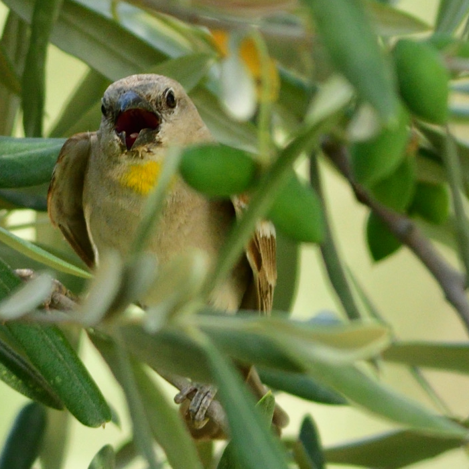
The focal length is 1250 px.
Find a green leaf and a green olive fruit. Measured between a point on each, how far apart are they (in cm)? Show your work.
Green leaf: at (27, 335), depth ≈ 27.6 cm
Green olive fruit: at (422, 80), depth ≈ 25.2 cm
Difference in the image plane ≈ 9.8 cm
Depth difference = 27.6 − 25.2 = 2.4 cm
Total distance = √(difference in the image plane² + depth difference²) = √(9.8² + 2.4²) = 10.1 cm
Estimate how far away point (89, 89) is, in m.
0.36
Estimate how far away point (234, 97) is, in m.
0.25
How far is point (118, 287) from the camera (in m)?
0.22
